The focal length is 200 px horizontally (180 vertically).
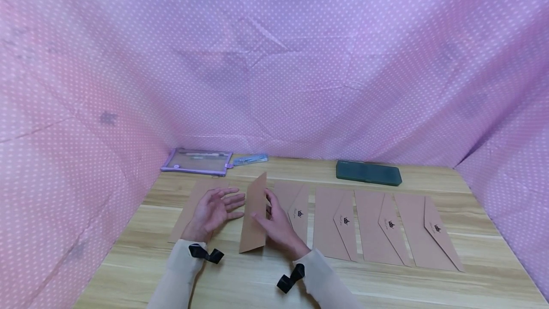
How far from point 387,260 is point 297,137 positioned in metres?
0.42

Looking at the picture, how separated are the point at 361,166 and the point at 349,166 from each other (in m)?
0.04

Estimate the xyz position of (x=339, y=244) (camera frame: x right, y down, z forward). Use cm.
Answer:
(15.9, 25.3, 50.8)

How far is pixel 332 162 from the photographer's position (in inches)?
28.19

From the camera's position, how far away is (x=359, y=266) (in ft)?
1.54

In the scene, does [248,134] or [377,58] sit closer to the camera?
[377,58]

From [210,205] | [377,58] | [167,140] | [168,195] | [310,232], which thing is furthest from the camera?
[167,140]

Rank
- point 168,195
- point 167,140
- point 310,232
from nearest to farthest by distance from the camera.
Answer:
point 310,232
point 168,195
point 167,140

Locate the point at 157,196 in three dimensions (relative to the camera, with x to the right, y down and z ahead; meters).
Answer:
(-0.367, 0.142, 0.609)

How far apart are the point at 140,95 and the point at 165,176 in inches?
11.18

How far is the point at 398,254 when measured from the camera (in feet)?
1.61

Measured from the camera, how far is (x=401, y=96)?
51.9 cm

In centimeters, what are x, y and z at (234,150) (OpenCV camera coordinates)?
(-15.6, -1.8, 72.0)

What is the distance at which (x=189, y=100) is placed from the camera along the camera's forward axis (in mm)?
581

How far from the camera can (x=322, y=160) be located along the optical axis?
724 millimetres

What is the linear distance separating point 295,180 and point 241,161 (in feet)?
0.66

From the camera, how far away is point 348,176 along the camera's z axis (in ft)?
2.11

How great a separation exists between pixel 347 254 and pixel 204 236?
350 mm

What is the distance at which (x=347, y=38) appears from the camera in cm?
43.6

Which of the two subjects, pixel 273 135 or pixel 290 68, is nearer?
pixel 290 68

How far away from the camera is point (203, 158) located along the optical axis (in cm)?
71.1

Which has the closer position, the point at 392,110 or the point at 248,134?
the point at 392,110

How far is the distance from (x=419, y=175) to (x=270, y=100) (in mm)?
562
